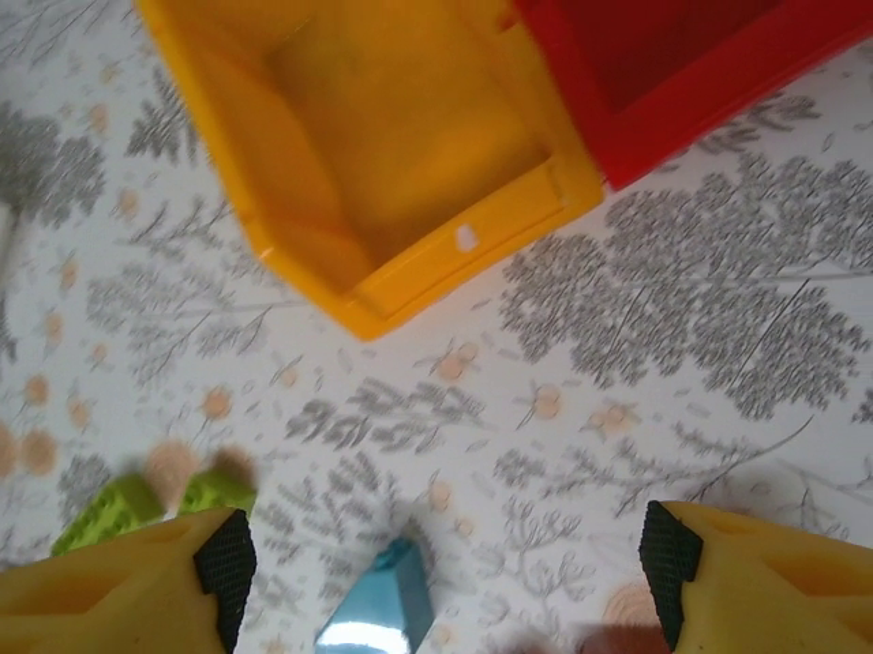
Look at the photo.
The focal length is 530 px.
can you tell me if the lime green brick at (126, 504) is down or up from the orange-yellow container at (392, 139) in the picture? down
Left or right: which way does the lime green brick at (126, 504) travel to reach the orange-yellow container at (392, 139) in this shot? right
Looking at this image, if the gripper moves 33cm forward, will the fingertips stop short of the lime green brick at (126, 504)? No
